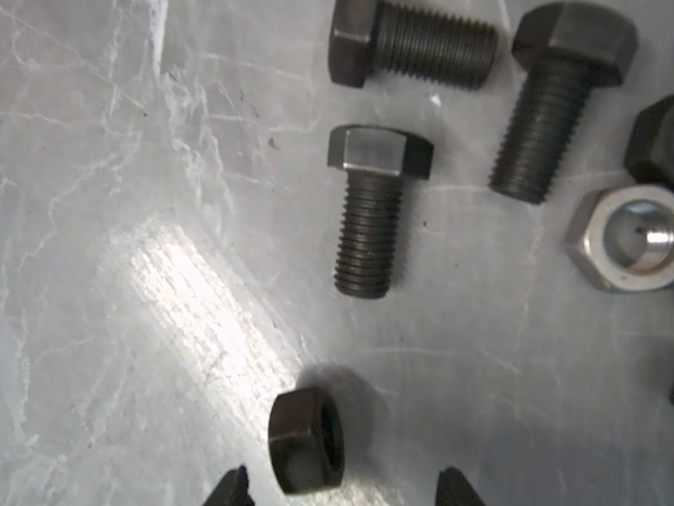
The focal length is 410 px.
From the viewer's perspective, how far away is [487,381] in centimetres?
11.4

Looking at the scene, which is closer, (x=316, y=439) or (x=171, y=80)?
(x=316, y=439)

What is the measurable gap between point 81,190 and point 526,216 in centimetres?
13.9

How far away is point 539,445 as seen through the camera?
111 mm

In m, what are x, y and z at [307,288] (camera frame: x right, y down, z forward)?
(-0.009, 0.010, 0.123)

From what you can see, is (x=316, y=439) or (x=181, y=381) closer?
(x=316, y=439)

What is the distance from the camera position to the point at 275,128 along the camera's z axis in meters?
0.12

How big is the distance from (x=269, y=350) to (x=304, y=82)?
2.99 inches

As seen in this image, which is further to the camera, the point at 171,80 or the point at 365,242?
the point at 171,80

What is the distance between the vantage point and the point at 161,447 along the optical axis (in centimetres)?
13.2

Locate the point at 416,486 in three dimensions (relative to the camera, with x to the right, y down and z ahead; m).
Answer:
(0.023, 0.063, 0.118)

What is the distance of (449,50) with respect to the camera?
0.10 metres

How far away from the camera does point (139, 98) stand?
0.434 feet

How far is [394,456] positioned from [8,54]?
0.578 ft

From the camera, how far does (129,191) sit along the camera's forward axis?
0.13 metres

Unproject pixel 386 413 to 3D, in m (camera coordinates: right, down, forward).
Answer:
(0.014, 0.044, 0.119)

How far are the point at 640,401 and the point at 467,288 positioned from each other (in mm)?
52

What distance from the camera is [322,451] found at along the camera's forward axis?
101 mm

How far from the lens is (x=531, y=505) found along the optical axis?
11.2 centimetres

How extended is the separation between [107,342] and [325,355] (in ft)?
0.24

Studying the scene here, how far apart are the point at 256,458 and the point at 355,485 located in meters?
0.03
